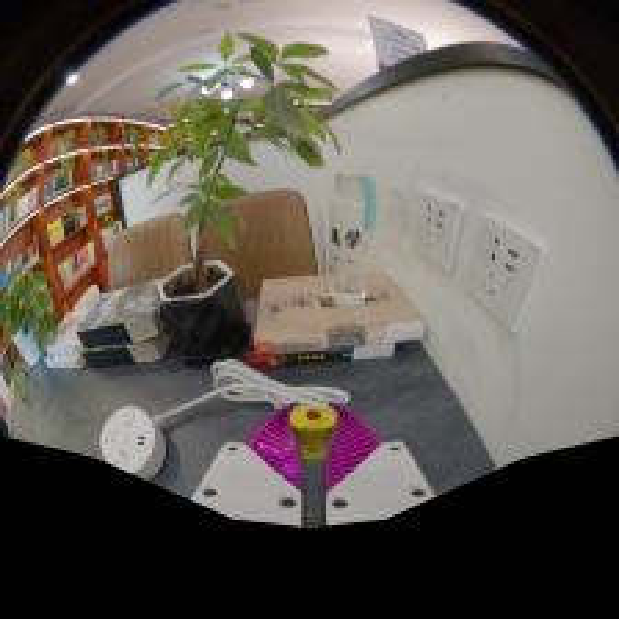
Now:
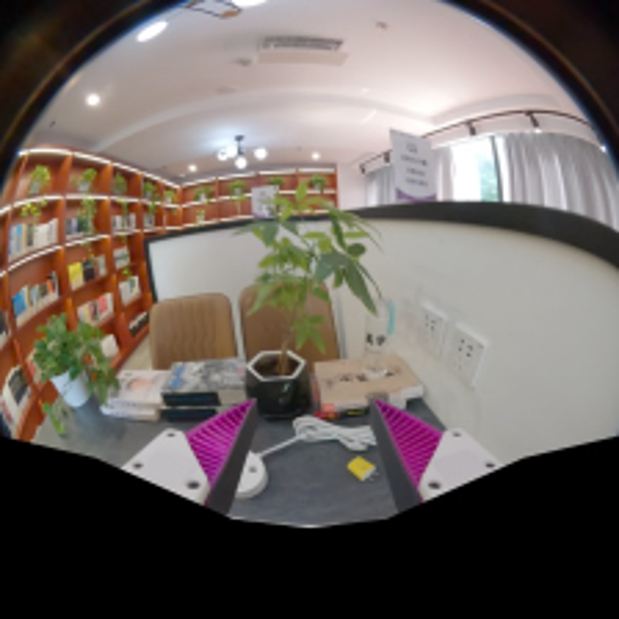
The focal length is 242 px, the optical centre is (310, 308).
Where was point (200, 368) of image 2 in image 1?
[120, 296]
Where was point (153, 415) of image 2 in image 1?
[77, 361]
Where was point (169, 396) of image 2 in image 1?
[83, 334]
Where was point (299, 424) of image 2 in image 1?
[219, 372]
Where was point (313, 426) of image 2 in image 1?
[237, 378]
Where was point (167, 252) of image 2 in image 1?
[137, 185]
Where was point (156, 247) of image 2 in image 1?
[125, 182]
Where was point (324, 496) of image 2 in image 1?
hidden
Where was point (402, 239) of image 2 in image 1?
[388, 112]
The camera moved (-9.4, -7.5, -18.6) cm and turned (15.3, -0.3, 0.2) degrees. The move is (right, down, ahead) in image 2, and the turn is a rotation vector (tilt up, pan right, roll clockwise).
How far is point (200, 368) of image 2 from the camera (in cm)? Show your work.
Match in image 1: (120, 296)
Lens distortion: too large to triangulate
Depth ≈ 53.6 cm
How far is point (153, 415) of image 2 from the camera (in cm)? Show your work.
Match in image 1: (77, 361)
Lens distortion: too large to triangulate
Depth ≈ 44.8 cm
